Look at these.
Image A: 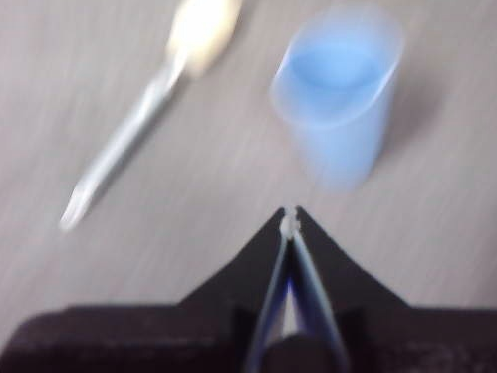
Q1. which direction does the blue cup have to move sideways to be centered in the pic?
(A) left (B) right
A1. A

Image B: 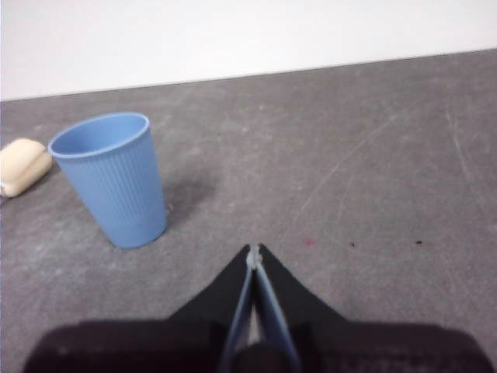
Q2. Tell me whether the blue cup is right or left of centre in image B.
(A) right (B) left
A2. B

